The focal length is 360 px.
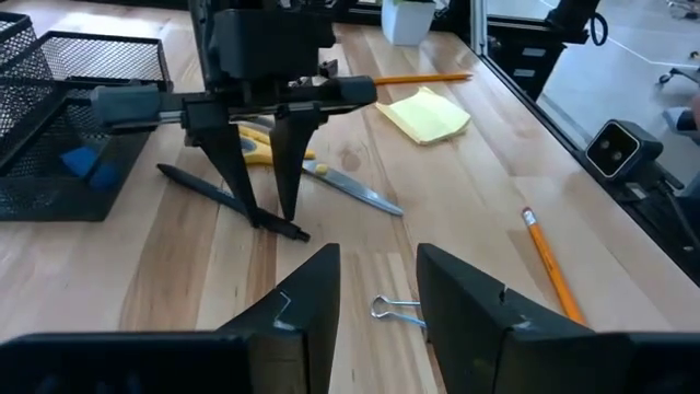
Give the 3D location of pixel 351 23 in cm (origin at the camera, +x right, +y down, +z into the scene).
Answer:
(-0.1, -31.8, 63.6)

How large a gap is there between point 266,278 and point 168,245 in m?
0.072

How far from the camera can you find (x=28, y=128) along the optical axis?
25.9cm

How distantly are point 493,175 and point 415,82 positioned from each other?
0.200 metres

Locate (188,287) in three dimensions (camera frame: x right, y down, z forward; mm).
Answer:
(-102, 54, 219)

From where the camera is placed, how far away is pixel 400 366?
199 millimetres

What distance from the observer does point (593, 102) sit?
2.638 meters

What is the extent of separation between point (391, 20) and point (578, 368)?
60.1 cm

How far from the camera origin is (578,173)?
0.364 m

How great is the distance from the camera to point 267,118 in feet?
1.160

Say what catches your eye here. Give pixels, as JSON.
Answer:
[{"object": "dark pen", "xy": [229, 201]}]

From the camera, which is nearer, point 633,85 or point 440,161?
point 440,161

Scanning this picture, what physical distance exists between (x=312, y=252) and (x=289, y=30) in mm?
142

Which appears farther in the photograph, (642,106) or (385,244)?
(642,106)

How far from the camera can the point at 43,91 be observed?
0.265 meters

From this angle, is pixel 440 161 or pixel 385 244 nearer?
pixel 385 244

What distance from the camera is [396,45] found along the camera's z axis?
1.900 ft

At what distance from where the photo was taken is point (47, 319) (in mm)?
195
